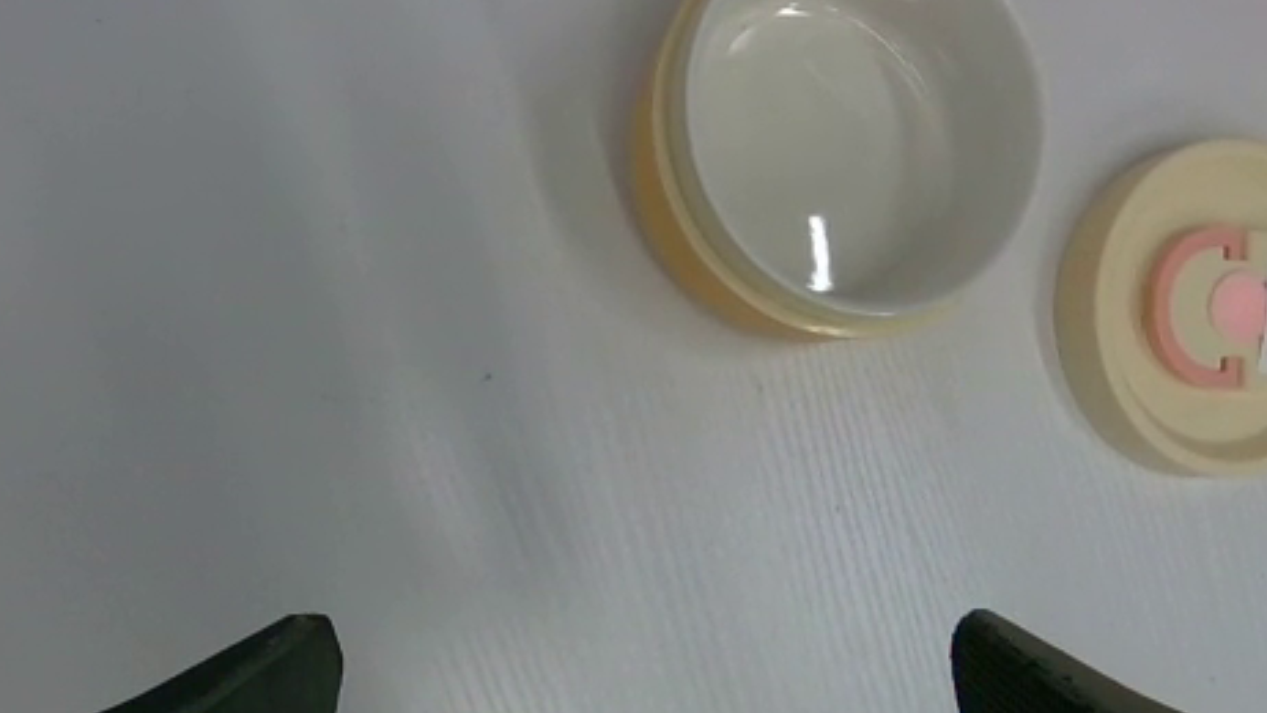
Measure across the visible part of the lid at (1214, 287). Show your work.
True size: about 11.2 cm
Endpoints: (1214, 143), (1214, 473)
Size in the image = 473 - 143 = 330 px
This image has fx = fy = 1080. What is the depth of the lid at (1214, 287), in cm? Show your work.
Distance from the camera = focal length * true size / size in the image = 1080 * 11.2 / 330 = 36.7 cm
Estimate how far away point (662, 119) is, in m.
0.286
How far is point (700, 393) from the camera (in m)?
0.333
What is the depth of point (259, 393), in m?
0.300
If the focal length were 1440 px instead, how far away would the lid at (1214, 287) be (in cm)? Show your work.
Distance from the camera = focal length * true size / size in the image = 1440 * 11.2 / 330 = 48.9 cm
